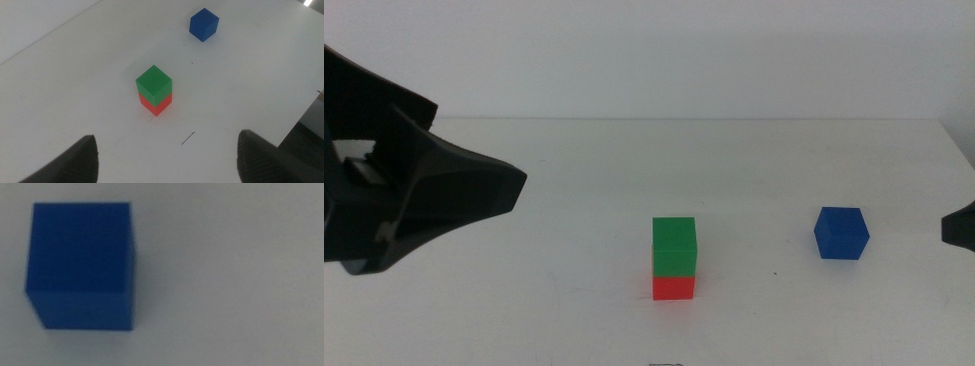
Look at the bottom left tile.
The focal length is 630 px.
(1) How wide is the deep-blue cube at <83, 266>, so I know how far to open the claw? Reply in plain English.
Solution: The deep-blue cube at <83, 266> has a width of 2.1 inches.
(2) From where this photo was taken, how far away is the deep-blue cube at <83, 266>? Reply in plain English.
Solution: From the look of it, the deep-blue cube at <83, 266> is 12.4 inches from the camera.
